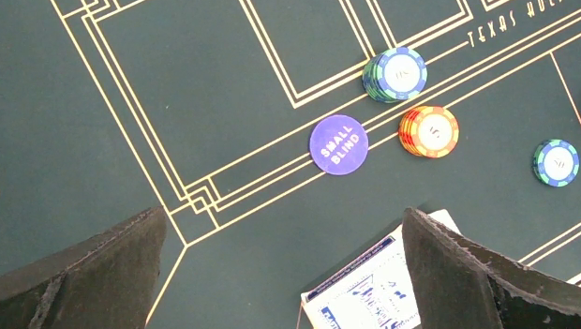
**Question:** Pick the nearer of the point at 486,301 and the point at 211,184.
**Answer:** the point at 486,301

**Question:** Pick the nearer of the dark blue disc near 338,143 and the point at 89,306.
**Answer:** the point at 89,306

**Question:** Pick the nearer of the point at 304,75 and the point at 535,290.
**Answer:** the point at 535,290

